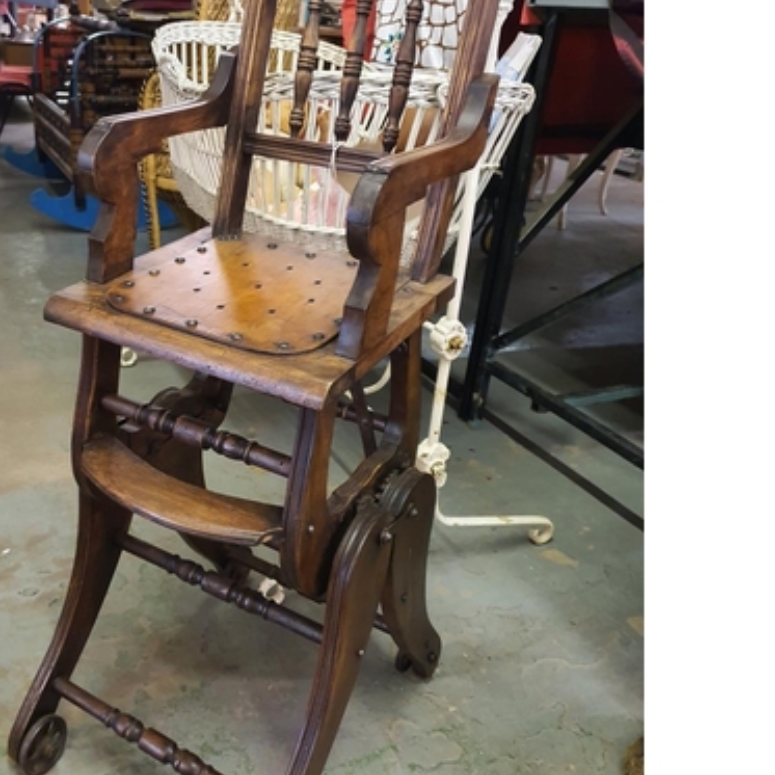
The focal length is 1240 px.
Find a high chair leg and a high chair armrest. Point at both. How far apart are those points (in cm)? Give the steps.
High chair leg: pixel (69, 634), depth ≈ 155.4 cm
High chair armrest: pixel (391, 208), depth ≈ 125.2 cm
Offset in the image plane ≈ 61.5 cm
Depth offset = 155.4 − 125.2 = 30.2 cm
Distance = √(offset in the image plane² + depth offset²) = √(61.5² + 30.2²) = 68.5 cm
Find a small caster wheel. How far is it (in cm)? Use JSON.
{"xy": [42, 744], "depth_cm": 154.1}
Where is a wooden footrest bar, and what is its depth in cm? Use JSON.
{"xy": [165, 751], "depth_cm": 144.0}
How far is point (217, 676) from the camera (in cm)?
170.2
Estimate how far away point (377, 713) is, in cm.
166.1
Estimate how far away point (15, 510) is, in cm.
201.8
